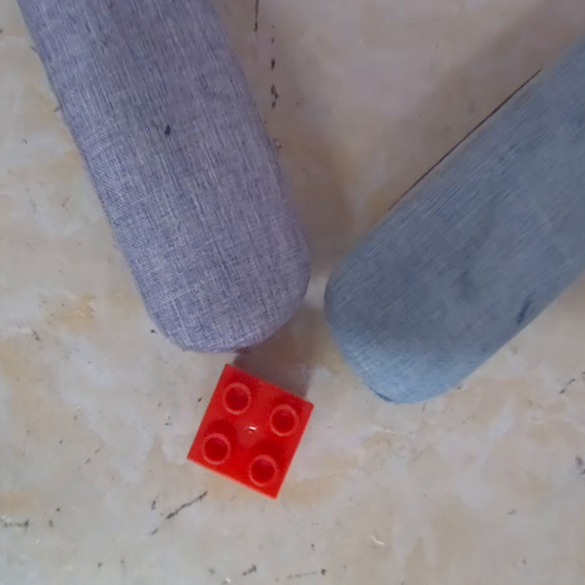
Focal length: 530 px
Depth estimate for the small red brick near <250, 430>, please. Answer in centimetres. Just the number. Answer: 17
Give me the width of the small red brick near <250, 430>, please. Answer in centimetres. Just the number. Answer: 3
